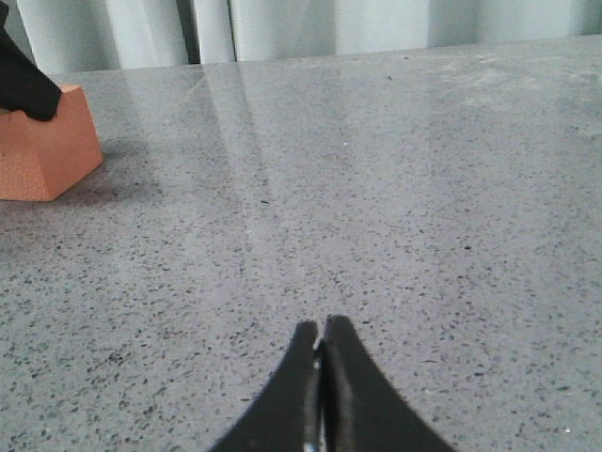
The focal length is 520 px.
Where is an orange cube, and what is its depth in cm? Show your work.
Position in the image: (33, 158)
Edges: (27, 115), (49, 200)
Size in the image = √((49 − 27)² + (200 − 115)²) = 88 px
Physical size ≈ 5.6 cm
Depth = focal length × physical size ÷ size in the image = 520 × 5.6 ÷ 88 = 33.1 cm
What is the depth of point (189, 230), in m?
0.302
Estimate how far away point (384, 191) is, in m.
0.322
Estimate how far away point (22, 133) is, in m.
0.326
